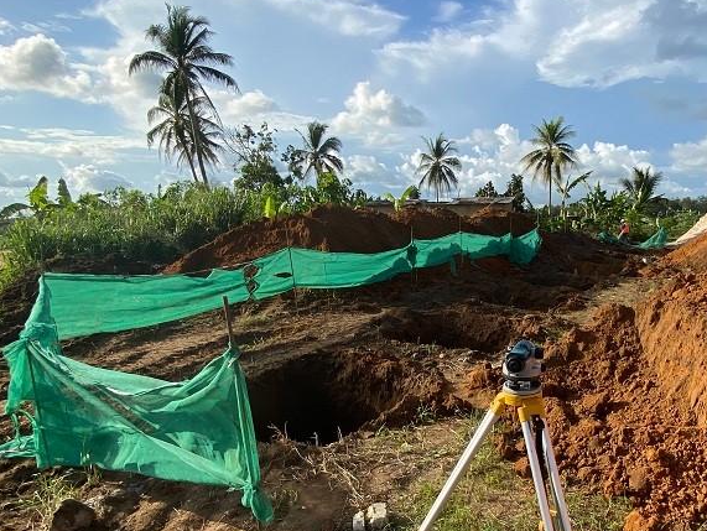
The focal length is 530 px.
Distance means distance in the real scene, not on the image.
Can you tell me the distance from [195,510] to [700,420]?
11.8ft

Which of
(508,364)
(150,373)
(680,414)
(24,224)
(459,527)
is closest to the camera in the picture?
(508,364)

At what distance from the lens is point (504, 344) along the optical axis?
749 centimetres

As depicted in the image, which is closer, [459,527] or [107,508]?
[459,527]

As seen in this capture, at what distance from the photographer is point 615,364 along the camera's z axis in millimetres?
4746

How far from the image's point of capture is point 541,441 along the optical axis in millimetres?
1924

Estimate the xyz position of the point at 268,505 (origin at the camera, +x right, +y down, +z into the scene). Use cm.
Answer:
(-42, 124, 274)

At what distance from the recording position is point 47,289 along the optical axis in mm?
5602

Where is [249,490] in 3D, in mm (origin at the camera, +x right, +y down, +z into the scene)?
(-526, 1190, 2816)

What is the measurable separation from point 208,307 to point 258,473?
14.4ft

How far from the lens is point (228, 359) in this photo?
3.03 meters

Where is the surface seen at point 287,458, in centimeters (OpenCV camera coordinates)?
(-48, 149, 409)

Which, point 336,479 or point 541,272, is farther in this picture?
point 541,272

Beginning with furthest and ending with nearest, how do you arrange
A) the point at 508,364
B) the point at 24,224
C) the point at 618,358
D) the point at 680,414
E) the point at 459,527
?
the point at 24,224 → the point at 618,358 → the point at 680,414 → the point at 459,527 → the point at 508,364

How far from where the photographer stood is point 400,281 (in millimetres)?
11553

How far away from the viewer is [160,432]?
3492 millimetres

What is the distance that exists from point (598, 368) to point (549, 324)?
301 cm

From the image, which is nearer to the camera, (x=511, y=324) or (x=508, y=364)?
(x=508, y=364)

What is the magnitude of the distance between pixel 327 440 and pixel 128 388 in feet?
7.96

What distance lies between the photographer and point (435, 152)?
39.6 m

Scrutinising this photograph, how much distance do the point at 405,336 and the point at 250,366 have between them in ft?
8.06

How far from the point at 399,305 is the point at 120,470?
644cm

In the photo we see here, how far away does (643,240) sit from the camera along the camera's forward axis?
27.2 m
